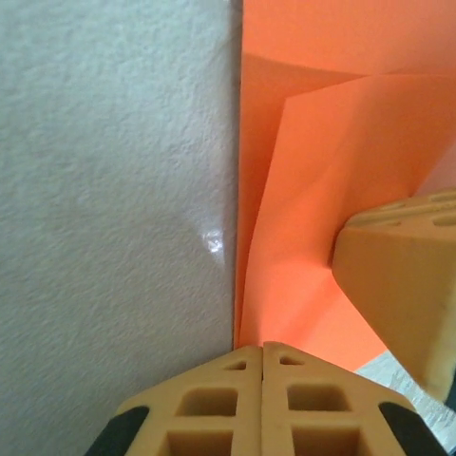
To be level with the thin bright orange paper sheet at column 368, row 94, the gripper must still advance 2cm.
